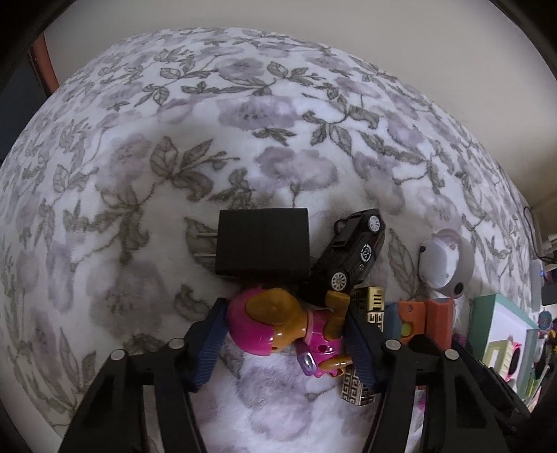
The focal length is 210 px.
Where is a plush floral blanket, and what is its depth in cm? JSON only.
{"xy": [244, 105], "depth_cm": 16.3}
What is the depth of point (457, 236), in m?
0.12
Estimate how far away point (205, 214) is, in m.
0.14
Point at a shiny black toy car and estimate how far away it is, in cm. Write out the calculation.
Location: (355, 253)
Edges: (326, 246), (371, 269)
Span in the image = √((371 - 326)² + (269 - 246)²) = 51 px
True span ≈ 3.1 cm
Distance from the camera = focal length × true span / span in the image = 210 × 3.1 / 51 = 12.8 cm
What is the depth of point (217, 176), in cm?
14.9
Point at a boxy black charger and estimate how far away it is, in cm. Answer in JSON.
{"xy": [263, 246], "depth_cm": 11.1}
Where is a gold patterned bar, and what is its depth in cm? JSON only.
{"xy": [356, 391], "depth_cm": 10.5}
